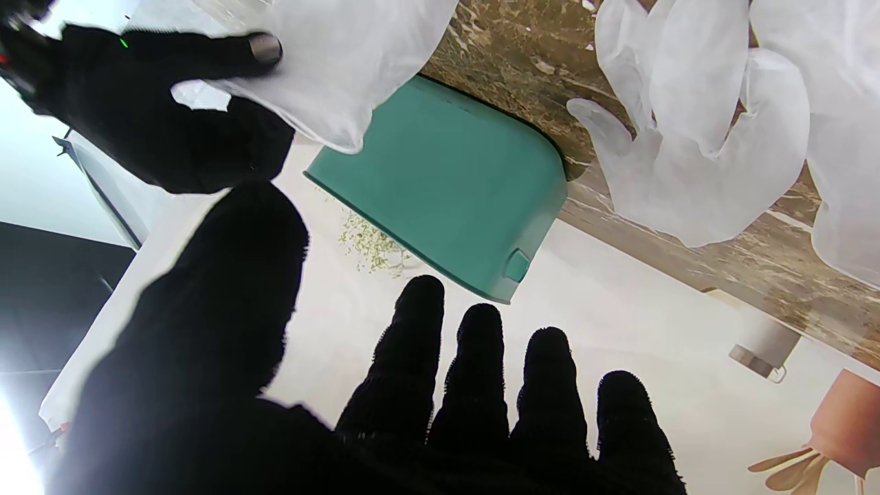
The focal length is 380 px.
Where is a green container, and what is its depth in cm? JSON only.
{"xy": [454, 179], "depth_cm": 33.0}
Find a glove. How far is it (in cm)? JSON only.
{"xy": [190, 150], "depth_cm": 22.0}
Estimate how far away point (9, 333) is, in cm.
222.6
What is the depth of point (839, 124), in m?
0.137
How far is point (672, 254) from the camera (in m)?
0.433
